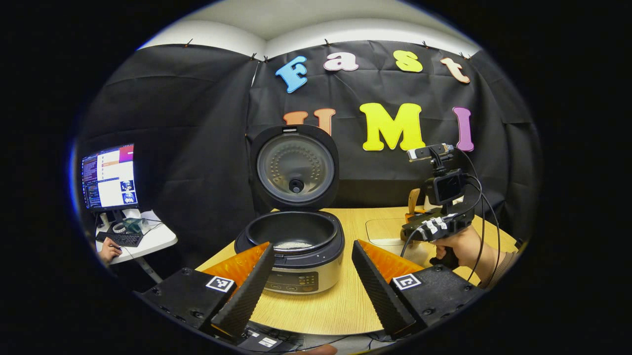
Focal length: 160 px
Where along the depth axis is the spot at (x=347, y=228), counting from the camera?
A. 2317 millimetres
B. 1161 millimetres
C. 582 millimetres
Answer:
C.
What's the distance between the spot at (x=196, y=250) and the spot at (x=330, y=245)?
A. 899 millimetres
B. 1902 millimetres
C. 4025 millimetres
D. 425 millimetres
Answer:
A.
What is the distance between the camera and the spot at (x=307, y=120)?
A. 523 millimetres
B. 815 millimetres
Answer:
B.
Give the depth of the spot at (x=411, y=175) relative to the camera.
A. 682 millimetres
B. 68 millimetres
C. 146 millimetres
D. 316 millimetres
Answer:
A.
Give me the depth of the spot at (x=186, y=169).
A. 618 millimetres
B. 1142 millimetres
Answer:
A.
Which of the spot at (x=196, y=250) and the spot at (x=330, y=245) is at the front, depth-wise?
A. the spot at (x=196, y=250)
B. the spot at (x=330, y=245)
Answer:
B.
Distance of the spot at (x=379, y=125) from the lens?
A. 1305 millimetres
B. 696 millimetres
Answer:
B.
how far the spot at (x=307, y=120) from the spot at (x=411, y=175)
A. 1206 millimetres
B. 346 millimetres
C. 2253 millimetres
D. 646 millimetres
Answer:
D.
